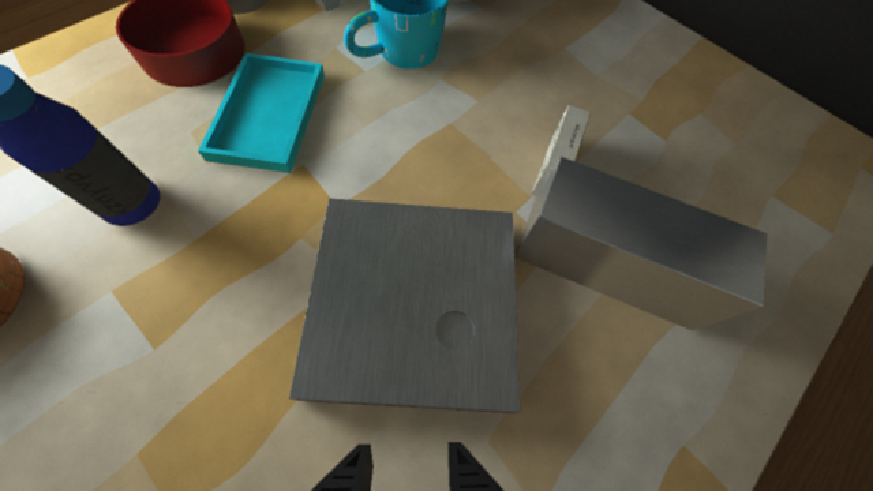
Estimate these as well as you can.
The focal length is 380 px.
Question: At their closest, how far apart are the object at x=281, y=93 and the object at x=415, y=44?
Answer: 29 mm

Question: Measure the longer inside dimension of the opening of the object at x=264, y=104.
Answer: 112 mm

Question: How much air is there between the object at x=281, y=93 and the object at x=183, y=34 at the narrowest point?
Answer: 11 mm

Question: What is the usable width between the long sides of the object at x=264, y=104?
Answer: 66 mm

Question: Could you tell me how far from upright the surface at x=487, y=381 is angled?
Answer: 90 deg

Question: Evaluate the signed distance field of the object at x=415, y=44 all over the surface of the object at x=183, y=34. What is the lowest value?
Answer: 109 mm

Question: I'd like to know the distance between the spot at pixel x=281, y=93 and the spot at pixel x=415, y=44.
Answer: 137 mm

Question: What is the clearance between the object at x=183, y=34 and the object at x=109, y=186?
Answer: 105 mm

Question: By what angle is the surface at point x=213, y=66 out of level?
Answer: 89 deg

